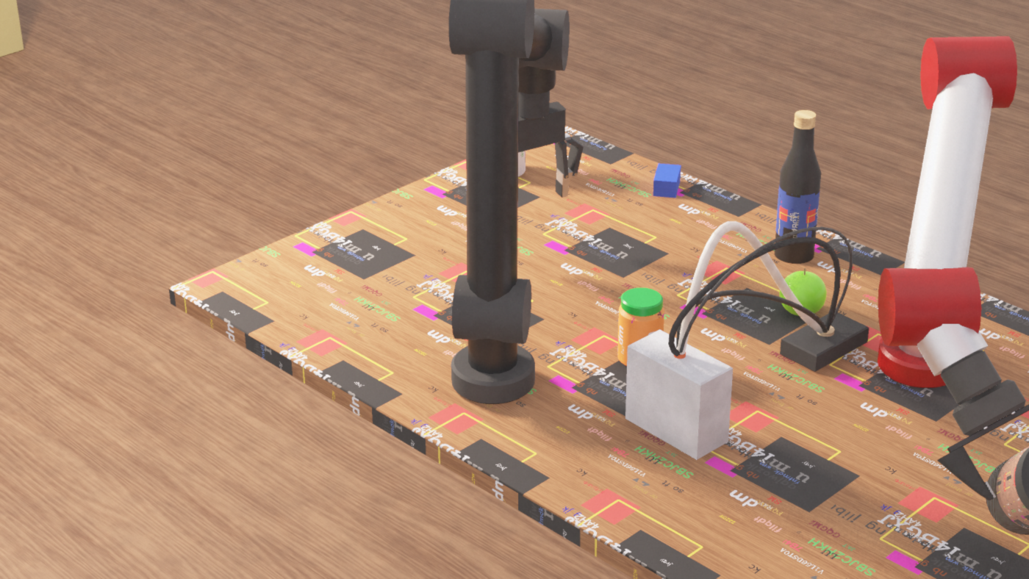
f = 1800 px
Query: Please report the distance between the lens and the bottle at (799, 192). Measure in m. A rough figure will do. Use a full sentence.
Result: The bottle at (799, 192) appears at a camera distance of 2.6 m.
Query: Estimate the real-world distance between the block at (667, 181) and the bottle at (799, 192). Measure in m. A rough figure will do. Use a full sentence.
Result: The distance of the block at (667, 181) from the bottle at (799, 192) is about 0.3 m.
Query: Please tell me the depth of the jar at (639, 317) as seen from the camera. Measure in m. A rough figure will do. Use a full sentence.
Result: Looking through the camera, the jar at (639, 317) is about 2.4 m away.
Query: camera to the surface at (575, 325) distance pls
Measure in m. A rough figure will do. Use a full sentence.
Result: The estimated depth of the surface at (575, 325) from the camera is 2.5 m.
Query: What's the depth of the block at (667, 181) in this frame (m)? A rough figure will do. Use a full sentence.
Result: The block at (667, 181) is at a depth of 2.9 m.
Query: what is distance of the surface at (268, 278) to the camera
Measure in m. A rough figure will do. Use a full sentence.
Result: Relative to the camera, the surface at (268, 278) sits at a depth of 2.7 m.
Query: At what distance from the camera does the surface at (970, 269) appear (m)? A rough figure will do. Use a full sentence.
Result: In camera coordinates, the surface at (970, 269) has a depth of 2.0 m.
